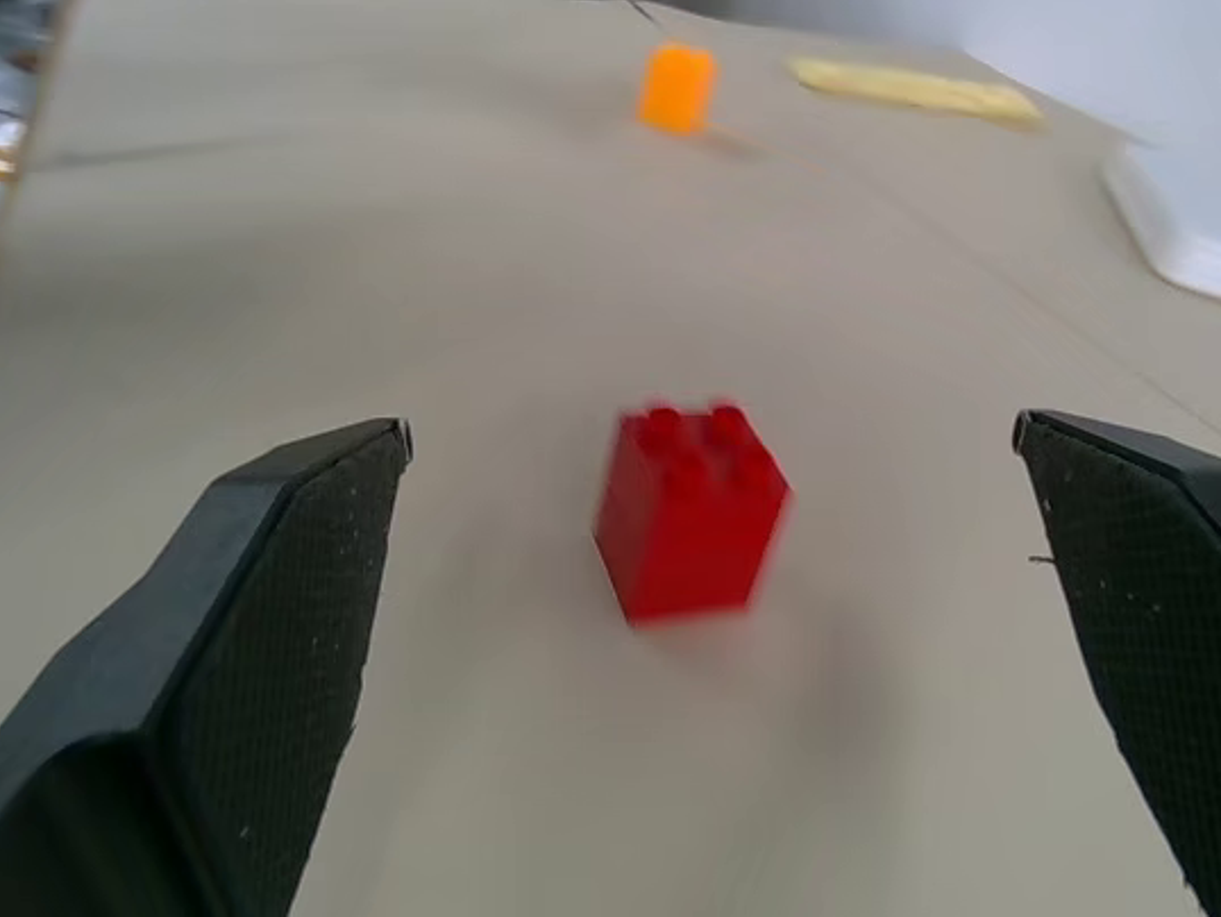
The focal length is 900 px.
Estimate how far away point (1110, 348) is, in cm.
37.9
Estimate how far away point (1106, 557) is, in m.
0.083
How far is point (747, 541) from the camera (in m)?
0.196
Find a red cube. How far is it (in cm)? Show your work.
Position in the image: (697, 495)
Edges: (688, 415), (695, 614)
Size in pixels = sqrt((695 - 688)**2 + (614 - 415)**2) = 199 px
Real size ~ 4.5 cm
Distance = focal length * real size / size in pixels = 900 * 4.5 / 199 = 20.4 cm
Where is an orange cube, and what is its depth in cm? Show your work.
Position in the image: (681, 71)
Edges: (670, 131), (685, 46)
Size in pixels = sqrt((685 - 670)**2 + (131 - 46)**2) = 86 px
Real size ~ 4.8 cm
Distance = focal length * real size / size in pixels = 900 * 4.8 / 86 = 50.2 cm
